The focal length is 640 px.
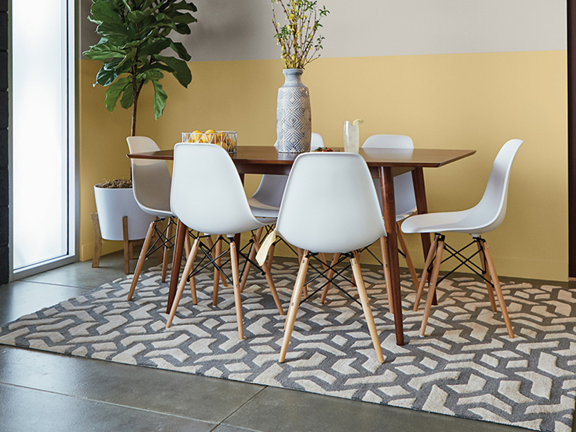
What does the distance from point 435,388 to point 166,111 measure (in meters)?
3.28

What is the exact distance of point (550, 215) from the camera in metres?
3.85

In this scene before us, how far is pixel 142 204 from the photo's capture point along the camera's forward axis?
3519 millimetres

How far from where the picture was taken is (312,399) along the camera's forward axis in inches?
86.4

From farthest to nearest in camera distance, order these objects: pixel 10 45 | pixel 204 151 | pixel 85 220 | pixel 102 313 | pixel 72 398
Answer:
pixel 85 220
pixel 10 45
pixel 102 313
pixel 204 151
pixel 72 398

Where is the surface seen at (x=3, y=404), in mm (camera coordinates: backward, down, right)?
(-2186, 629, -952)

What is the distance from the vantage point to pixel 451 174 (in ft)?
13.4

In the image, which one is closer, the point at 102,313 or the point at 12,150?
the point at 102,313

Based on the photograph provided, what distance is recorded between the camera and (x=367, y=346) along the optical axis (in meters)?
2.65

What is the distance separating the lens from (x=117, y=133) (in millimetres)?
4707

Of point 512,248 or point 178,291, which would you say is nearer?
point 178,291

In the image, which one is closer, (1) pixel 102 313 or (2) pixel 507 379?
(2) pixel 507 379

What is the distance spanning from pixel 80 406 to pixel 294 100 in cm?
165

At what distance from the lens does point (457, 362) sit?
2463mm

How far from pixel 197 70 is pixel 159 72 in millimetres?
543

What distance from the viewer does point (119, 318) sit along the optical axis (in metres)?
3.07

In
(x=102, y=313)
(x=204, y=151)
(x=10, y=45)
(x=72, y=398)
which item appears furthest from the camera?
(x=10, y=45)

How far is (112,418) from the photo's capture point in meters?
2.07

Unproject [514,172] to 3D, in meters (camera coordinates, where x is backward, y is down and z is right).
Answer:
(-3.91, -0.27, 1.39)

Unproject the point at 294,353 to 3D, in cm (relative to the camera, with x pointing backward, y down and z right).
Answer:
(-258, 55, 3)

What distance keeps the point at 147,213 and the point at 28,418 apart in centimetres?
181

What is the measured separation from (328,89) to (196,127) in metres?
1.06

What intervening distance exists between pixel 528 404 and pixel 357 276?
0.75m
